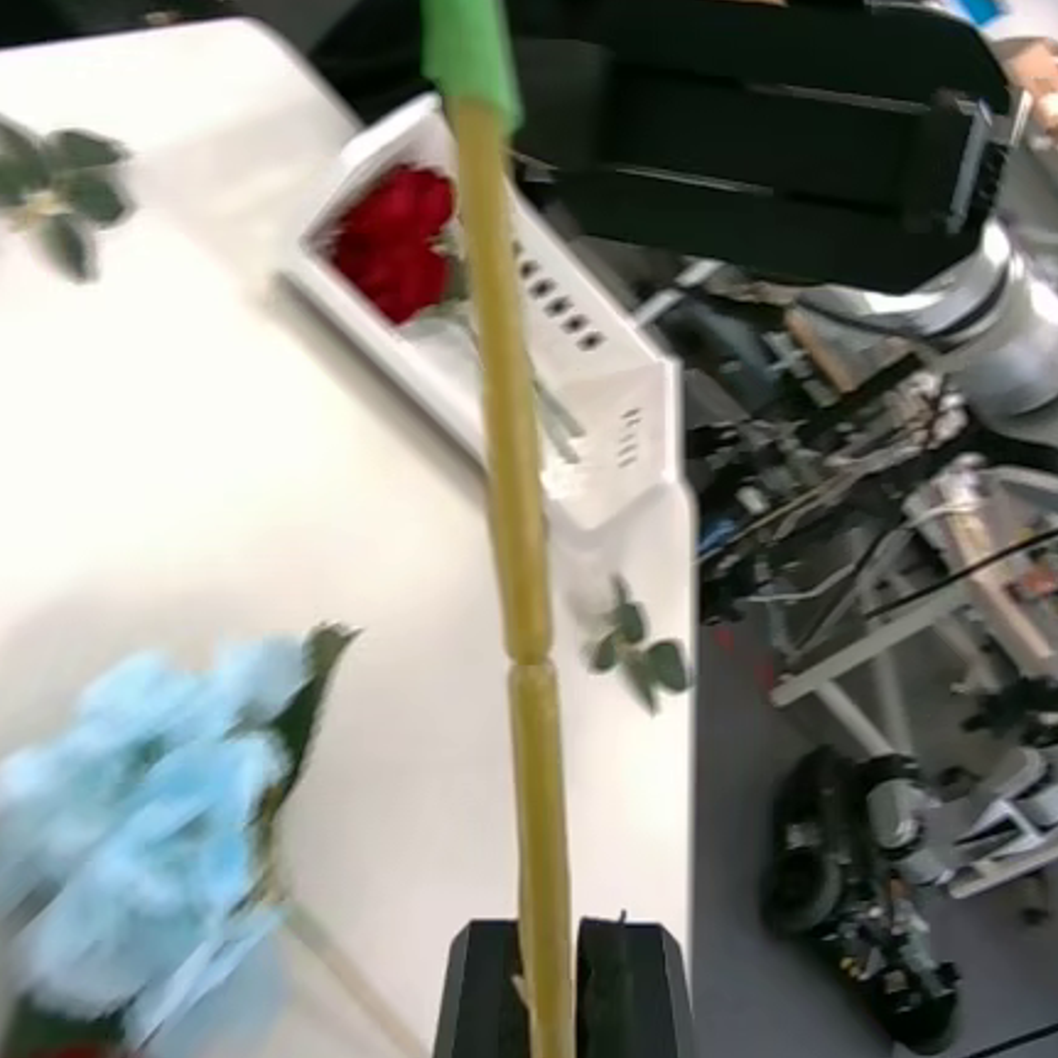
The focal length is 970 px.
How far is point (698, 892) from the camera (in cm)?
207.2
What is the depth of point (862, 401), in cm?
125.0
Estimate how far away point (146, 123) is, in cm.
71.7
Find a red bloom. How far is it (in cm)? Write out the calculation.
Position in the image: (391, 249)
Endpoints: (365, 197), (448, 280)
Size in pixels = √((448 - 365)² + (280 - 197)²) = 117 px
Actual size ≈ 9.5 cm
Depth = focal length · actual size / size in pixels = 970 · 9.5 / 117 = 78.8 cm
